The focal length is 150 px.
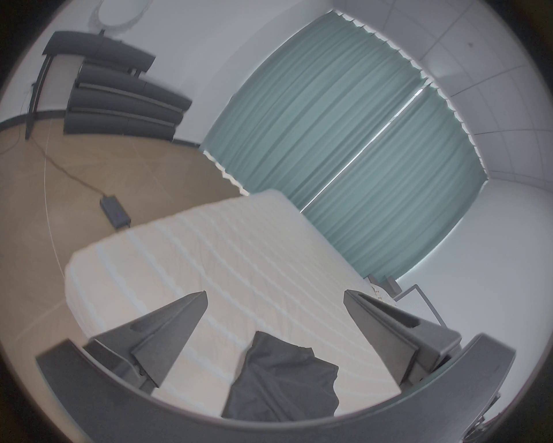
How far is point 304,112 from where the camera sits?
1.47 meters

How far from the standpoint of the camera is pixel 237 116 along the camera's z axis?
167.2 centimetres

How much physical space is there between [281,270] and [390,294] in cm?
189.3

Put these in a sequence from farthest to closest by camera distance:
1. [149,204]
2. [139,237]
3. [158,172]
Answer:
[158,172], [149,204], [139,237]

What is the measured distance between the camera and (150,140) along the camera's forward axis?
119.3cm

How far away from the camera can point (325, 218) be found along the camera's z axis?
174.7 cm

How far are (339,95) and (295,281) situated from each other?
1.93 m

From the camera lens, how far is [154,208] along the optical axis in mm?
796

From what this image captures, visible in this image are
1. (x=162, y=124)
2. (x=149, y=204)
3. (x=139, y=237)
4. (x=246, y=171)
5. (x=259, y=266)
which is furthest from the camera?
(x=246, y=171)

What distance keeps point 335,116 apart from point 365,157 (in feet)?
1.84

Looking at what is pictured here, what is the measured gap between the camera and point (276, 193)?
1371 mm

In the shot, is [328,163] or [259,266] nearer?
[259,266]

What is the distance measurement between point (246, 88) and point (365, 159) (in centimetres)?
171.6

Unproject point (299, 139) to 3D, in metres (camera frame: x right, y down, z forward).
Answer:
(0.276, -0.945, 1.585)

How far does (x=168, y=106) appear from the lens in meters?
1.09

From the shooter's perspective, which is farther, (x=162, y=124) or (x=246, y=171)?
(x=246, y=171)

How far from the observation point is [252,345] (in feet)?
0.88

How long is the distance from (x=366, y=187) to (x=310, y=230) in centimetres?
89.5

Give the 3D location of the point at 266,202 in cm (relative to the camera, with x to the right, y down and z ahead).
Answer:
(-6.5, -12.8, 99.2)

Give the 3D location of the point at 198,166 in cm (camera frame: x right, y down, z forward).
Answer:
(-92.3, -66.1, 161.3)

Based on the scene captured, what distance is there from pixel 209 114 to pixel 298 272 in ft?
6.82

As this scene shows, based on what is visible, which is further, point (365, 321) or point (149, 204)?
point (149, 204)

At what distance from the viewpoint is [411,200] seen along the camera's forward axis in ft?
4.53
